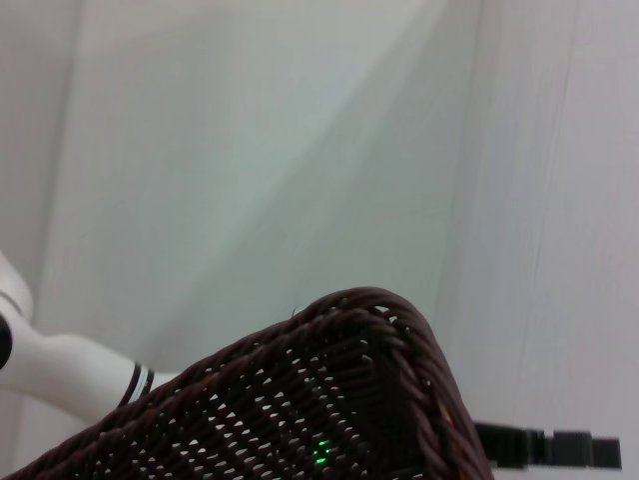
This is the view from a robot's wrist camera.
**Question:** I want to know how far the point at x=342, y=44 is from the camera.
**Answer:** Its depth is about 1103 mm.

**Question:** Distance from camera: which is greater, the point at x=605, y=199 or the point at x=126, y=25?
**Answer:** That would be the point at x=126, y=25.

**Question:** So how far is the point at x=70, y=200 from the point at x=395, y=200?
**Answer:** I'd say 658 mm.

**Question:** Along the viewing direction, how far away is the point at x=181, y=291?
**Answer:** It's 1165 mm away.

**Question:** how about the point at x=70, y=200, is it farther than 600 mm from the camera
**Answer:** yes

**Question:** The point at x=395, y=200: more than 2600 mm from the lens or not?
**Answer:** no

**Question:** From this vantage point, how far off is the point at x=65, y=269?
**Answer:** The depth is 1224 mm.

